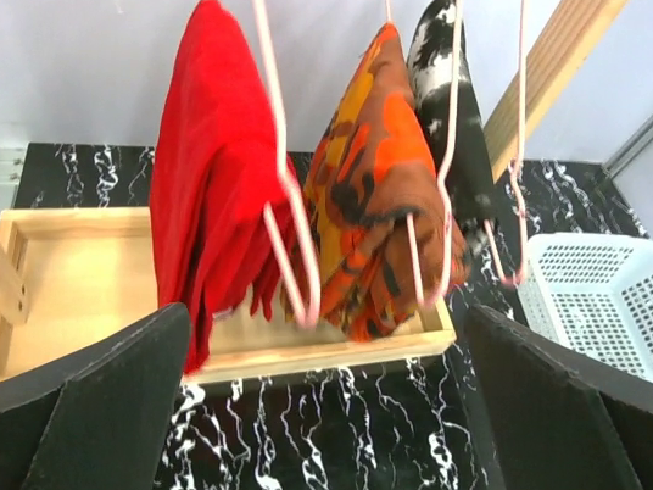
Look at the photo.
<question>Tell me the distance from the camera to the point at (x=617, y=449). A rough figure will do. Reply in plain English.</question>
<answer>The camera is separated from the point at (x=617, y=449) by 7 centimetres.</answer>
<question>Depth of the point at (x=84, y=200) from the viewer? A rough figure will do. Reply in plain English.</question>
<answer>From the viewpoint of this photo, the point at (x=84, y=200) is 70 centimetres away.</answer>
<question>Which one is deeper in the image, the point at (x=569, y=298) or the point at (x=268, y=156)? Reply in plain English.</question>
<answer>For the point at (x=268, y=156) versus the point at (x=569, y=298), the deeper object is the point at (x=569, y=298).</answer>
<question>What's the distance from my viewpoint to the point at (x=130, y=0)? A rough figure will do. Reply in plain English.</question>
<answer>The point at (x=130, y=0) appears at a camera distance of 58 centimetres.</answer>
<question>Which is the closer of the two, the point at (x=301, y=182) or the point at (x=412, y=305)? Reply in plain English.</question>
<answer>Of the point at (x=412, y=305) and the point at (x=301, y=182), the one nearer the lens is the point at (x=412, y=305).</answer>
